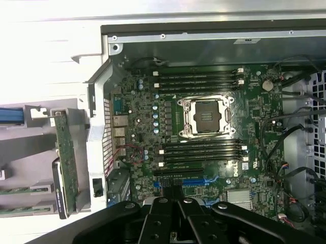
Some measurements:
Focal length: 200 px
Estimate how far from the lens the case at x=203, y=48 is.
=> approx. 25.4 centimetres
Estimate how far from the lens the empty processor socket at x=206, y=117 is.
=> approx. 35.9 centimetres
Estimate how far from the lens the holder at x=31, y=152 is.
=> approx. 30.9 centimetres
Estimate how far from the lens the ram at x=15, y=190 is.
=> approx. 35.8 centimetres
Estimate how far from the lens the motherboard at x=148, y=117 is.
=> approx. 35.8 centimetres
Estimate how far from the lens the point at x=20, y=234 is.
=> approx. 37.7 centimetres
